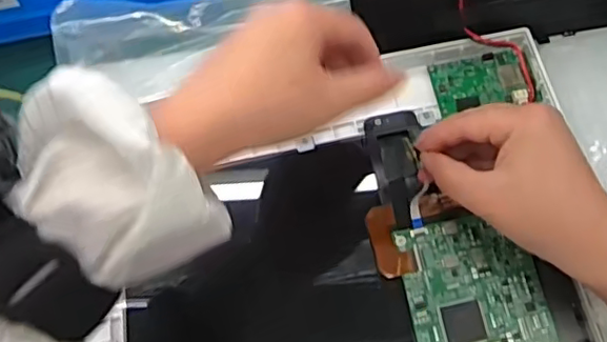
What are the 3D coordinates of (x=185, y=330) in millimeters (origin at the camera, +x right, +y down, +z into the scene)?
(-70, 97, 413)

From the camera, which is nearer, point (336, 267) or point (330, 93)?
point (330, 93)

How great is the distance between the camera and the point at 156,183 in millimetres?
222

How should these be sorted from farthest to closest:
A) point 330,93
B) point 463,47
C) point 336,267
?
point 336,267
point 463,47
point 330,93

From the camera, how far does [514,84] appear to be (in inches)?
14.77

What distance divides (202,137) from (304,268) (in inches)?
8.25

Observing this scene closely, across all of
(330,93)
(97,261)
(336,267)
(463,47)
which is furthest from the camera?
(336,267)

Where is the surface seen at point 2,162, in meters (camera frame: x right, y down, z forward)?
(-0.104, -0.004, 0.240)

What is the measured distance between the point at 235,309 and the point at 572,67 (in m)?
0.271

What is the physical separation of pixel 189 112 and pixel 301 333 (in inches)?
8.88

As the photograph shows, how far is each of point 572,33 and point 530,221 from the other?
0.181 m

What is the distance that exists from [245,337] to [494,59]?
238mm

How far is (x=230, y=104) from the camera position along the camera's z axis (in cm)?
25.5

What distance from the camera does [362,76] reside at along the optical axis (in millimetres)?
291

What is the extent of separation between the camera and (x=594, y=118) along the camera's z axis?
377 mm

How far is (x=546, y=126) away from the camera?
11.20 inches

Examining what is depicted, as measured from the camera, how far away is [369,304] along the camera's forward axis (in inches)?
17.14

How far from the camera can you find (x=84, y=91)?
0.232m

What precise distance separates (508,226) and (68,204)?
0.185 m

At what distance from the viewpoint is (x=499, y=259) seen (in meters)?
0.332

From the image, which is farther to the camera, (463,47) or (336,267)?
(336,267)

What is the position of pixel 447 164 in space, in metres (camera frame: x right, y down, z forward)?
(0.074, -0.003, 0.319)
